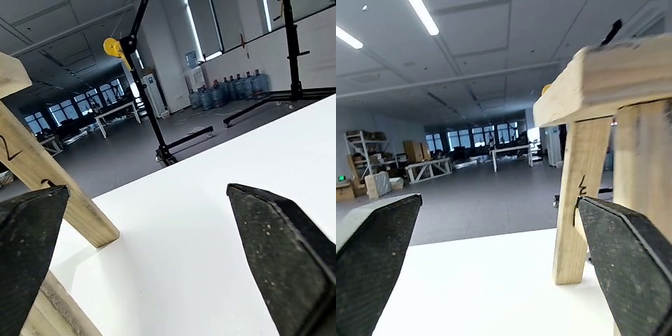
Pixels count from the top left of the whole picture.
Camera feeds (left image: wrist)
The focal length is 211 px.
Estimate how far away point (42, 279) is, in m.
0.07
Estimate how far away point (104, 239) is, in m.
0.29
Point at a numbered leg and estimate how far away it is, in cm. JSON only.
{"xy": [29, 168], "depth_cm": 22.4}
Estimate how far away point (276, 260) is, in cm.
6.3
